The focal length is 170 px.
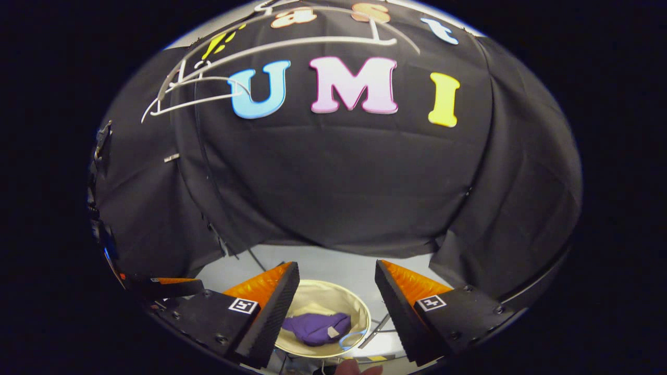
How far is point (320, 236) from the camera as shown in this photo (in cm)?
93.3

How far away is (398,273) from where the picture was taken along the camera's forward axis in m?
0.12

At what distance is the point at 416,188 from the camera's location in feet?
2.47

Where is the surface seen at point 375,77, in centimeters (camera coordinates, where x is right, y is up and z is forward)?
(16.4, 51.8, 50.8)

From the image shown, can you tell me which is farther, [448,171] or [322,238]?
[322,238]

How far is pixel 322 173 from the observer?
747 mm

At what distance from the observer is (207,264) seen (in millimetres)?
969

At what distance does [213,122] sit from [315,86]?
579mm

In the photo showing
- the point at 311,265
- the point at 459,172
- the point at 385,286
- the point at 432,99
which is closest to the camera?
the point at 385,286

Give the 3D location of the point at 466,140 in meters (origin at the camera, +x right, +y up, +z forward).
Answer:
(0.654, 0.290, 0.602)

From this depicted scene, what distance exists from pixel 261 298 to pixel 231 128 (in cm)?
86.2

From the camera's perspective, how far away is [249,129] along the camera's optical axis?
66.5 centimetres

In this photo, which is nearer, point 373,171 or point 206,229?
point 373,171

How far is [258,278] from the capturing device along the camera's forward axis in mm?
105

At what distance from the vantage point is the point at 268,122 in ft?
2.11

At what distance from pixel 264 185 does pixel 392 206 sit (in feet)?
2.16

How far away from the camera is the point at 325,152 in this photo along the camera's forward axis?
0.70 m

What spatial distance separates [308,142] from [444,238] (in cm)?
105.2

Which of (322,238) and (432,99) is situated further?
(322,238)

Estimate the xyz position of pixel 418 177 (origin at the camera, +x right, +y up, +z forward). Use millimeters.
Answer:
(400, 78, 724)

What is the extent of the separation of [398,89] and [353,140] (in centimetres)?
32.9

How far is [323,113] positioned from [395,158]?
376mm

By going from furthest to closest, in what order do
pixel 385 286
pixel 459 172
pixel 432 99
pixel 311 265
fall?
1. pixel 311 265
2. pixel 459 172
3. pixel 432 99
4. pixel 385 286
